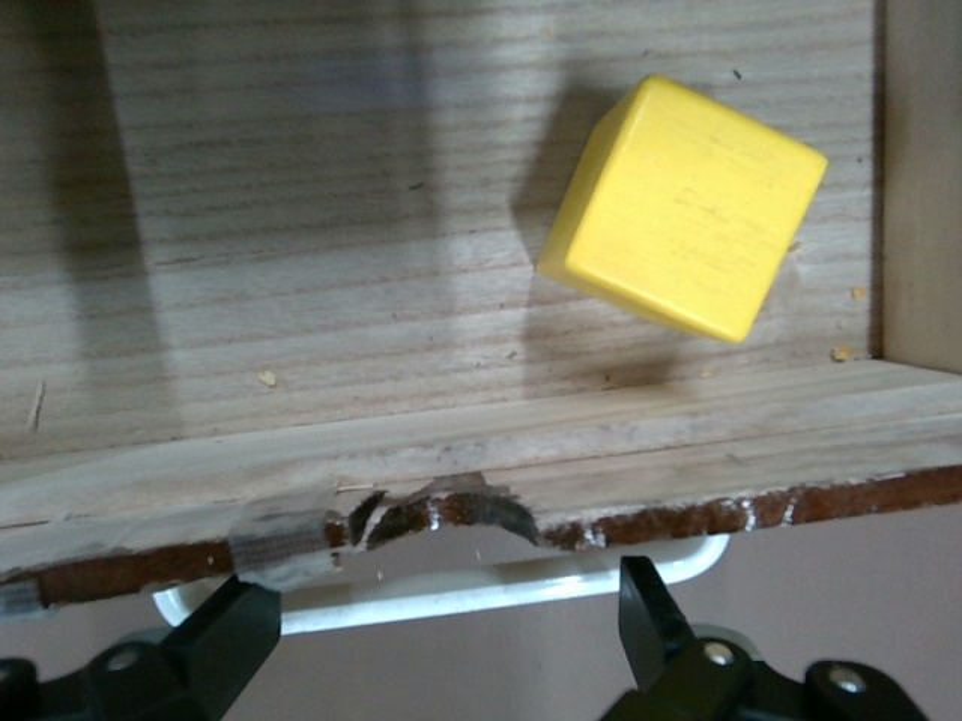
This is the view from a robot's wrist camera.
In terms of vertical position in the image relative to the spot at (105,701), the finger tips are further up.
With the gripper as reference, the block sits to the right.
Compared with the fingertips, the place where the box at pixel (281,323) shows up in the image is higher.
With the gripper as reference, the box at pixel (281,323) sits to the left.
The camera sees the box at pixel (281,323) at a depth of 21.7 cm.
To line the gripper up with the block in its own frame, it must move 11.1 cm up.
